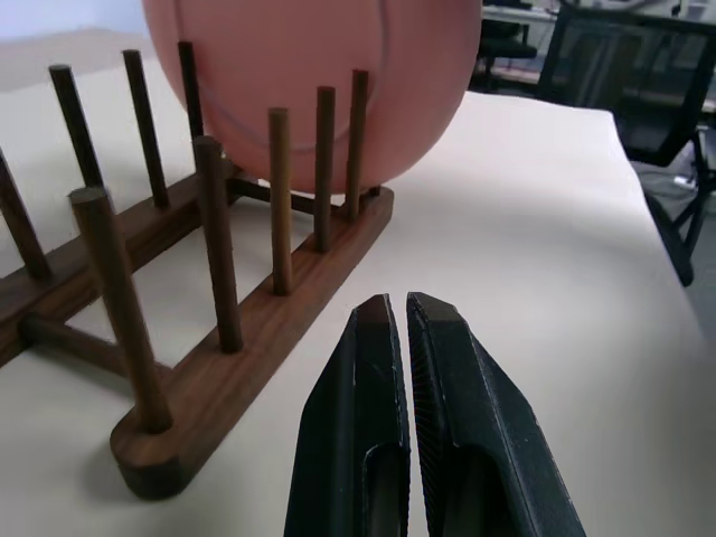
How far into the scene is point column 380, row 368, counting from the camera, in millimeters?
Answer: 72
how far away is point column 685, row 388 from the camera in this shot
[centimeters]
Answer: 19.0
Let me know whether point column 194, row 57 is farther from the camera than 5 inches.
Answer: yes
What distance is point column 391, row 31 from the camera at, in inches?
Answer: 7.7
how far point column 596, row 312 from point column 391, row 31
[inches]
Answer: 6.7
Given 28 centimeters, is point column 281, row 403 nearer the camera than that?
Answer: yes
